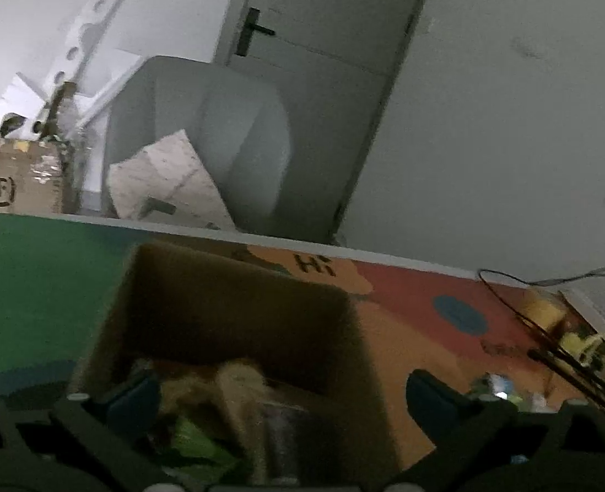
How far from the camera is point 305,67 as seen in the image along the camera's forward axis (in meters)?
1.827

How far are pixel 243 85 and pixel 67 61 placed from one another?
38.51 inches

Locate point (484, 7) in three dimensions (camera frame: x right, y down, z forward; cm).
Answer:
(74.4, -98.3, 135.1)

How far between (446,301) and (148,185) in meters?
0.716

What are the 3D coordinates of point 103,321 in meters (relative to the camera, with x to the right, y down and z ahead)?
(-0.100, 0.037, 0.187)

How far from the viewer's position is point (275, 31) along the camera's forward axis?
67.10 inches

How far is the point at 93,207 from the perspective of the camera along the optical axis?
1.802 m

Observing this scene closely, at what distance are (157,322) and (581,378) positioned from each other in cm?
60.7

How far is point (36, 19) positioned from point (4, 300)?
1.730 metres

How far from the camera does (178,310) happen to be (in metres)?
0.281

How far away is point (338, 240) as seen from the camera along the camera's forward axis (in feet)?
7.471

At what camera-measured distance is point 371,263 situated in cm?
60.7

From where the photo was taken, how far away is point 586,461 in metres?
0.056

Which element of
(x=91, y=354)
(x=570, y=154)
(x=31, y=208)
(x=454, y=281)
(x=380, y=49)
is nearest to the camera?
(x=91, y=354)

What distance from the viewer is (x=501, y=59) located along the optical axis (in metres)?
1.264

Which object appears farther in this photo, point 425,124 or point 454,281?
point 425,124

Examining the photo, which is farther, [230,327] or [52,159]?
[52,159]

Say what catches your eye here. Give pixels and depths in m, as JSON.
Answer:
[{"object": "cardboard box", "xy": [234, 316], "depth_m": 0.289}]
